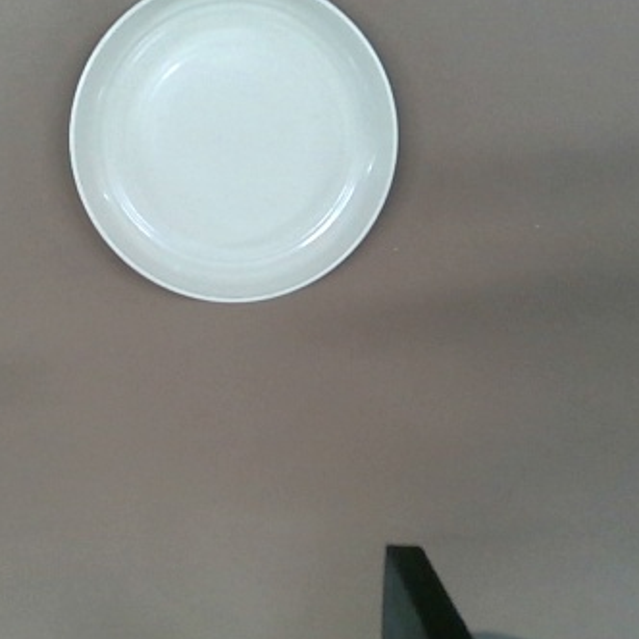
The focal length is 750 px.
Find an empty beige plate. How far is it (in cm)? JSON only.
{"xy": [233, 137], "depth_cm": 46.7}
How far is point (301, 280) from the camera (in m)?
0.483
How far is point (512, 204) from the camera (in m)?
0.482
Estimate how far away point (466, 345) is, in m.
0.514
